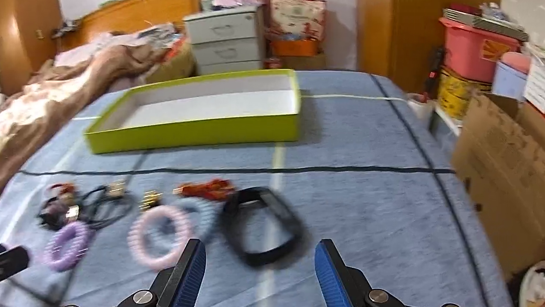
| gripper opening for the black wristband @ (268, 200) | 2.0 inches |
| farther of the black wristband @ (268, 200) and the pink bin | the pink bin |
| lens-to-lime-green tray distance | 13.6 inches |
